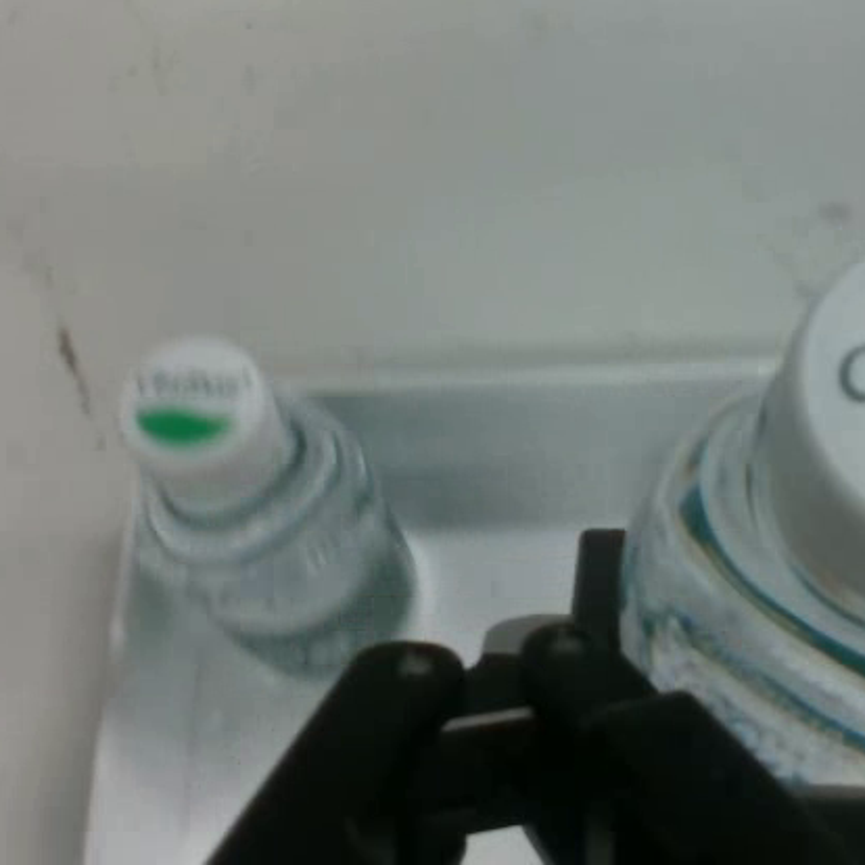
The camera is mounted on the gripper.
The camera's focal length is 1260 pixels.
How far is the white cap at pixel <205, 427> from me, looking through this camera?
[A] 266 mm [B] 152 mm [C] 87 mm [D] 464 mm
[A] 266 mm
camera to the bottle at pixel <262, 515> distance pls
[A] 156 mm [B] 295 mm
[B] 295 mm
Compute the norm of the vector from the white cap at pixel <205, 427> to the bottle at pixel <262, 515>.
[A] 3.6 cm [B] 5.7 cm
[A] 3.6 cm
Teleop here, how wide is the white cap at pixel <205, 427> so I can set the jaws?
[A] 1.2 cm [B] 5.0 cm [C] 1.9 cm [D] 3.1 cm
[D] 3.1 cm
